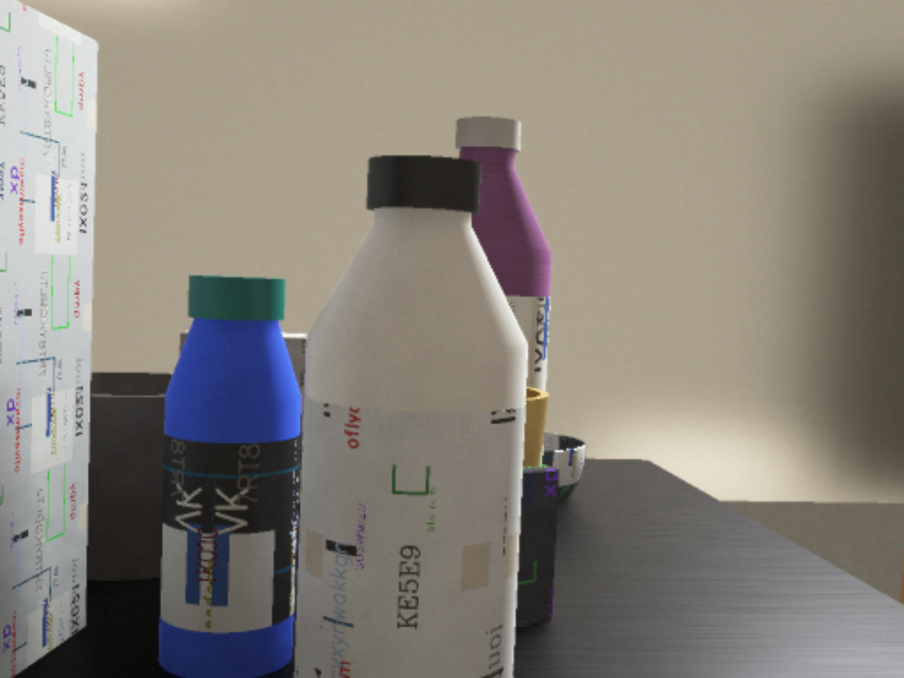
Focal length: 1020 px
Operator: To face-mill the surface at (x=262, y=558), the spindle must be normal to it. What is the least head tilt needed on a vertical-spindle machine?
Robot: 90°.
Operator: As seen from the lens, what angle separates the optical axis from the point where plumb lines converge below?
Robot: 87°.
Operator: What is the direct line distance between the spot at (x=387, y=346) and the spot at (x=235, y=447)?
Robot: 8.4 cm.
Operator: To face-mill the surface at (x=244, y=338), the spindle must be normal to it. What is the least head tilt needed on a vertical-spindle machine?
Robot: 71°.
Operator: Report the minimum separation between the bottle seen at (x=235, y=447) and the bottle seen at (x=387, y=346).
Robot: 2.7 cm.
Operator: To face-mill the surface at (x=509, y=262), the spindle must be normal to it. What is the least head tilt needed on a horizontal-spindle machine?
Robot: 0°.
